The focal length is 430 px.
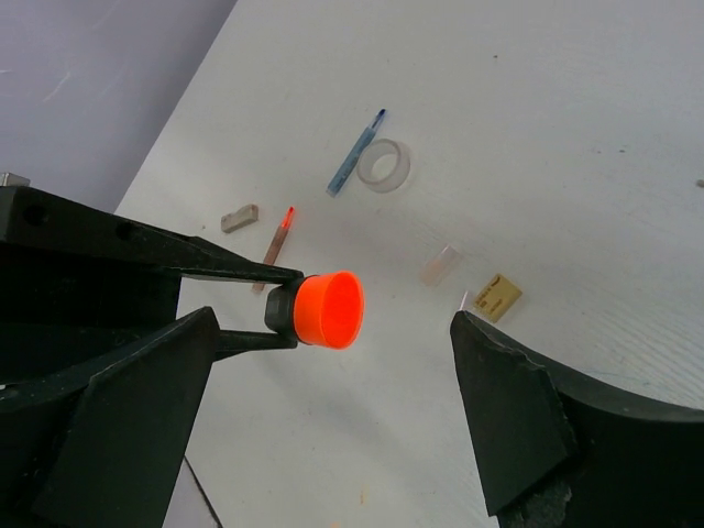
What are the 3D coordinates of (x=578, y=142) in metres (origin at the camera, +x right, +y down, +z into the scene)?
(0.179, -0.101, 0.338)

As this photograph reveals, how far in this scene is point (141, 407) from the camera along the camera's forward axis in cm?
9.5

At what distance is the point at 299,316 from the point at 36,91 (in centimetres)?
70.9

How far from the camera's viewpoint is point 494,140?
37.9 cm

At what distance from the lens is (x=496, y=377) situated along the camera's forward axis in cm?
10.5

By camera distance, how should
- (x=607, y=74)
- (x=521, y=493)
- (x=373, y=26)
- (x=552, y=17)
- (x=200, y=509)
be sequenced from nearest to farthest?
(x=521, y=493) < (x=607, y=74) < (x=552, y=17) < (x=200, y=509) < (x=373, y=26)

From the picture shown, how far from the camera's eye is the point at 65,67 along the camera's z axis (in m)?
0.640

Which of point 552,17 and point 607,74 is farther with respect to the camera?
point 552,17

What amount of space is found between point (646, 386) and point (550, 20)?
12.41 inches

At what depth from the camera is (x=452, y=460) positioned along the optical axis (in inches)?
12.94

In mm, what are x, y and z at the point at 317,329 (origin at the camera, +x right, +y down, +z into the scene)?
(-12, 20, 149)

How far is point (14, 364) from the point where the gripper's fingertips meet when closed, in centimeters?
11.6

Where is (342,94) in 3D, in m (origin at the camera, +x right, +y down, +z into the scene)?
(-0.011, -0.206, 0.502)

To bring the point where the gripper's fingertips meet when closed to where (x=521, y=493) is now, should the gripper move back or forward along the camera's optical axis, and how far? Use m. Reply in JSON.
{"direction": "back", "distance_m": 0.060}

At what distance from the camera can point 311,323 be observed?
0.152 m

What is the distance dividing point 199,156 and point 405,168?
36.3cm

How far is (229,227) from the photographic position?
0.541 m

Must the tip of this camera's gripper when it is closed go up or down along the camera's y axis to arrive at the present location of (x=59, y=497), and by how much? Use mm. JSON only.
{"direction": "down", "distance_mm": 21}

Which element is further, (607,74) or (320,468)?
(320,468)

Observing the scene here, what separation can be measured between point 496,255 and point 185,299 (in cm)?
40.4

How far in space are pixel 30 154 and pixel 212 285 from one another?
405 mm

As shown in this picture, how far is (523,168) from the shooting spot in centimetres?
35.8

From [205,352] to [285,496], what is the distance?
327mm

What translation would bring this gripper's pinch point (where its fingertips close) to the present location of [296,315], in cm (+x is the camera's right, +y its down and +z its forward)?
(-1.5, 0.1, 1.7)

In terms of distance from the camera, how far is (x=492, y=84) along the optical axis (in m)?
0.395

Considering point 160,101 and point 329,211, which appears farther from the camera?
point 160,101

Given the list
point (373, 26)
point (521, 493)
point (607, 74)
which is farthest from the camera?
point (373, 26)
